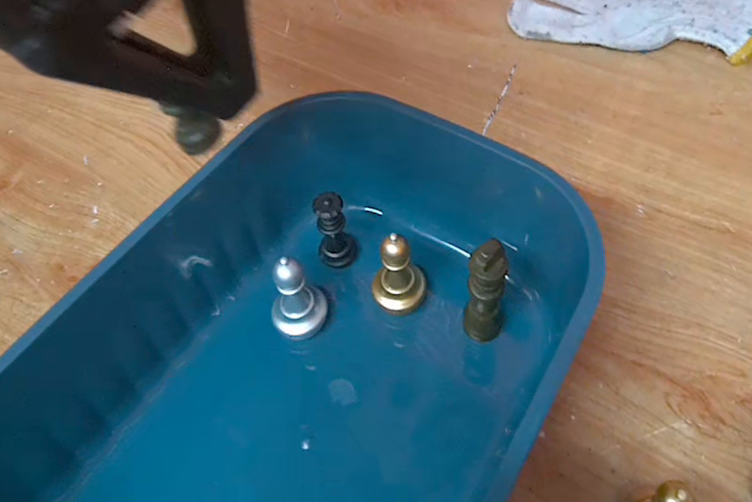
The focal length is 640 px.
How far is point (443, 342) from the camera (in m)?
0.287
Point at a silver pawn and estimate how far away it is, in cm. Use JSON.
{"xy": [302, 307], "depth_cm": 28.7}
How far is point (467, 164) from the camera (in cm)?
28.4
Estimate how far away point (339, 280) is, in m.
0.310
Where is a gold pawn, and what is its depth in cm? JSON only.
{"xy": [403, 280], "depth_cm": 29.4}
